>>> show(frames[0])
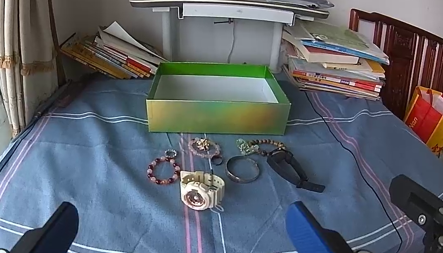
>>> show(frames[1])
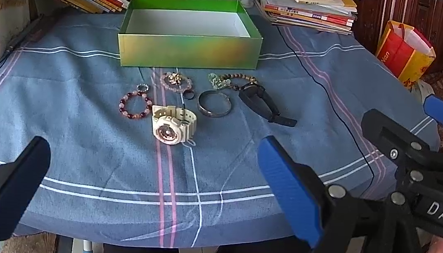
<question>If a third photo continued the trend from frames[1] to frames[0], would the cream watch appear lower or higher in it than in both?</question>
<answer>Lower.</answer>
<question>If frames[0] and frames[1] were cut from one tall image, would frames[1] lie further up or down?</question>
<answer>Down.</answer>
